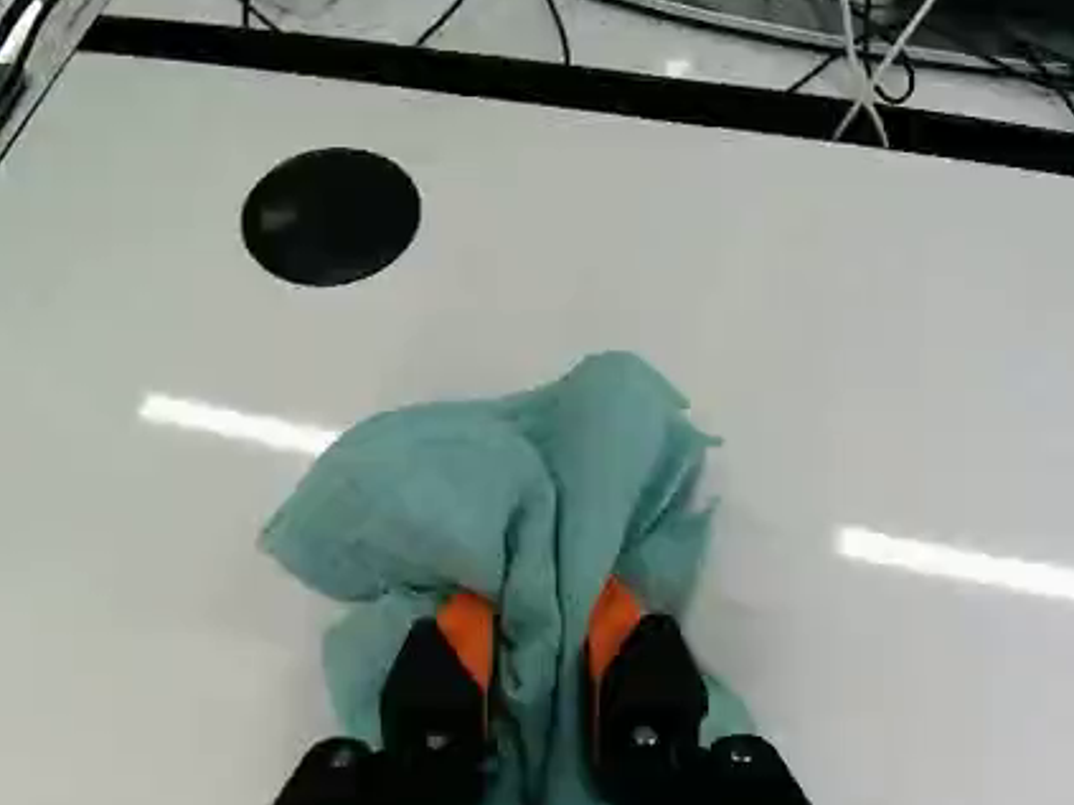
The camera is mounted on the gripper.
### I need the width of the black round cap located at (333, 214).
The black round cap located at (333, 214): about 9 centimetres.

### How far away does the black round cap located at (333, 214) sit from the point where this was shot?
Close to 30 centimetres.

